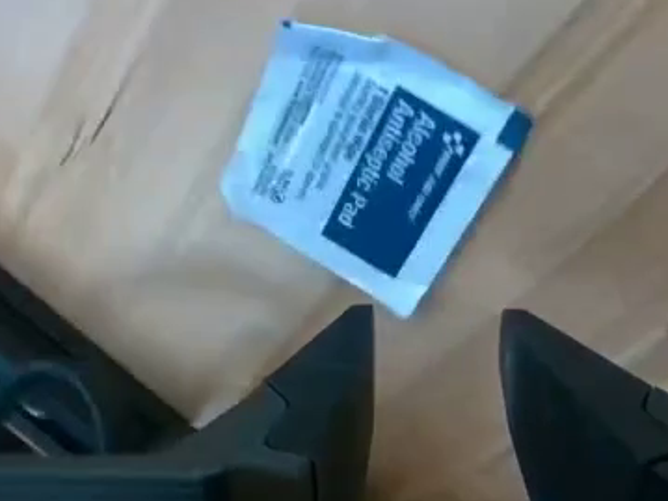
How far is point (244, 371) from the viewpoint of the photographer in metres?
0.155

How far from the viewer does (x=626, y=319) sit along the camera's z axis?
0.116 metres

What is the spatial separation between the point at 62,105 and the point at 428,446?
0.381 feet

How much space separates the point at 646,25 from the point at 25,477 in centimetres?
10.4

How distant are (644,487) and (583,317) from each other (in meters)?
0.065

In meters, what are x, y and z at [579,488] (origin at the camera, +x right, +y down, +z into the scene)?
(0.030, 0.029, 0.072)

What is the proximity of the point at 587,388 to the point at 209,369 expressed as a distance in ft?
0.353

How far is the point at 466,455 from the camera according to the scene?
14.3 centimetres

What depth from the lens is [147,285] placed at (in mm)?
154

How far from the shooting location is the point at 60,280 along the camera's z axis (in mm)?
163

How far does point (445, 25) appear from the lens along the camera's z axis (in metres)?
0.106

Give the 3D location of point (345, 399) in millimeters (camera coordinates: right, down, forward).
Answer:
(1, 18, 72)

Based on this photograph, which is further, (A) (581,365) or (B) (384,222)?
(B) (384,222)

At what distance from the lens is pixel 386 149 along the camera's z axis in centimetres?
12.0

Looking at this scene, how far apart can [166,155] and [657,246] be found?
10.4cm

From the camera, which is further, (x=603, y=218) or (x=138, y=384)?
(x=138, y=384)

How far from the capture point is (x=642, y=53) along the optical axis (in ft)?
0.317

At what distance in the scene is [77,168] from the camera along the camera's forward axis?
0.147m

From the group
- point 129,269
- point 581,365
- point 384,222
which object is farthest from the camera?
point 129,269

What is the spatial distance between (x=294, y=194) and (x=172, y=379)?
0.218 feet

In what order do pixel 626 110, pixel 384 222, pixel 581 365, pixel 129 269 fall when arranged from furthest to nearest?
1. pixel 129 269
2. pixel 384 222
3. pixel 626 110
4. pixel 581 365

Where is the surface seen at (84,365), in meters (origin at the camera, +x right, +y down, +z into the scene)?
(-0.063, 0.030, 0.161)
